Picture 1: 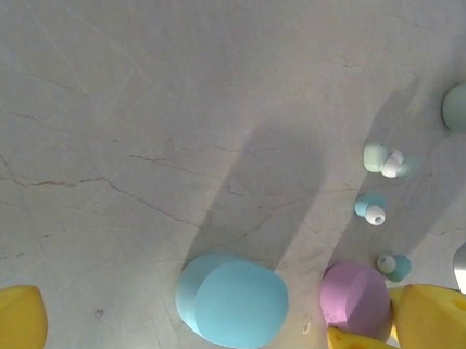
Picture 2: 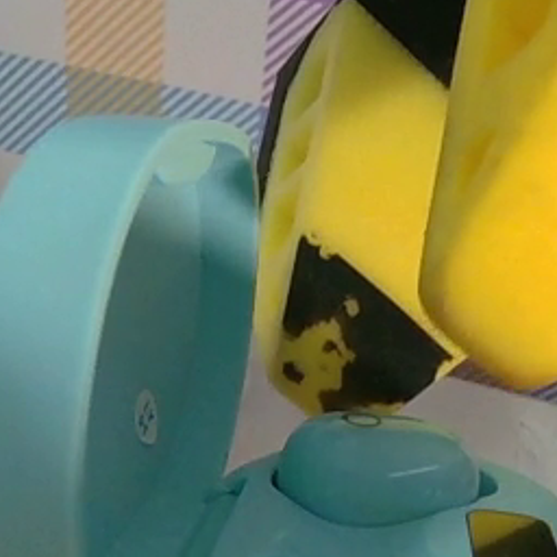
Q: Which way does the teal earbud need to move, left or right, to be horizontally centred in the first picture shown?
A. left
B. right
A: A
